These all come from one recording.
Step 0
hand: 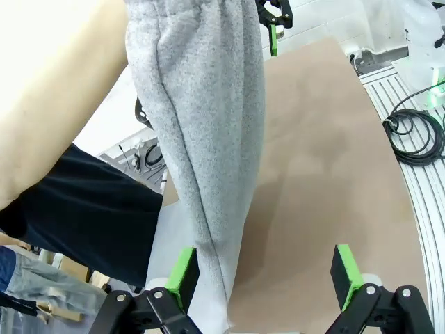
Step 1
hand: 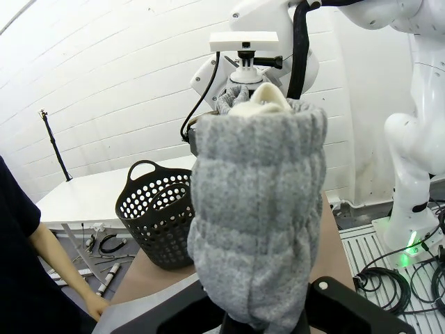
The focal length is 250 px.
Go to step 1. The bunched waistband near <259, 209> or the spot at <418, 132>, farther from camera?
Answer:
The spot at <418, 132>
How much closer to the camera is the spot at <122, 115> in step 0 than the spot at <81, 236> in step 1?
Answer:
103.2 centimetres
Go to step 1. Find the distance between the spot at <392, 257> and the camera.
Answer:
58.7 centimetres
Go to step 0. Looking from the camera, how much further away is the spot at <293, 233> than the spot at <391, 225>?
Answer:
9.8 centimetres
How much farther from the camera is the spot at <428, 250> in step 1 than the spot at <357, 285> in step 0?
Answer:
45.1 centimetres
